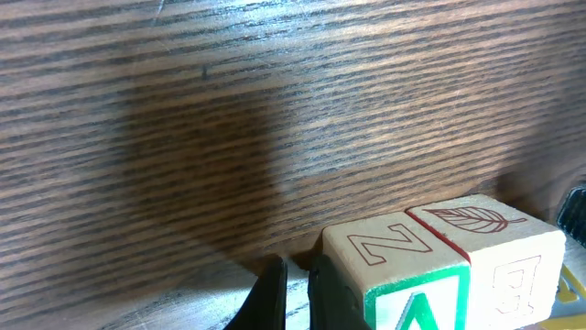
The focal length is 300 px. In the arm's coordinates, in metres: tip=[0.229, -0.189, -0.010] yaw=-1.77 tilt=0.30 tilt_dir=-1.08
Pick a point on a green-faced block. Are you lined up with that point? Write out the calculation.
Green-faced block: at (398, 275)
Spot straight below the gripper: (290, 266)
Offset right in the picture ≈ 0.020 m
Offset up in the picture ≈ 0.013 m, ignoring height (the point only appears below the landing spot because of the viewpoint)
Picture right, in the arm's axes = (cos(yaw), sin(yaw)) = (cos(-1.77), sin(-1.77)) = (-0.198, -0.980)
Picture up, in the arm's axes = (-sin(yaw), cos(yaw)) = (0.980, -0.198)
Move = offset right · picture right + offset up · picture up = 0.020 · (-0.198, -0.980) + 0.013 · (0.980, -0.198) = (0.009, -0.022) m
Goal = tip + move = (0.229, -0.189) + (0.009, -0.022) = (0.238, -0.211) m
Distance to move = √(0.009² + (-0.022)²) = 0.024 m
Lined up (within 0.02 m)? 0.024 ≥ 0.02, so no
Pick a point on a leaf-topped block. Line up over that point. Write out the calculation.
Leaf-topped block: at (490, 252)
Spot straight below the gripper: (290, 266)
Offset right in the picture ≈ 0.046 m
Offset up in the picture ≈ 0.016 m
Picture right, in the arm's axes = (cos(yaw), sin(yaw)) = (cos(-1.77), sin(-1.77)) = (-0.198, -0.980)
Picture up, in the arm's axes = (-sin(yaw), cos(yaw)) = (0.980, -0.198)
Move = offset right · picture right + offset up · picture up = 0.046 · (-0.198, -0.980) + 0.016 · (0.980, -0.198) = (0.007, -0.048) m
Goal = tip + move = (0.229, -0.189) + (0.007, -0.048) = (0.236, -0.237) m
Distance to move = √(0.007² + (-0.048)²) = 0.049 m
Already lined up (within 0.02 m)? 0.049 ≥ 0.02, so no
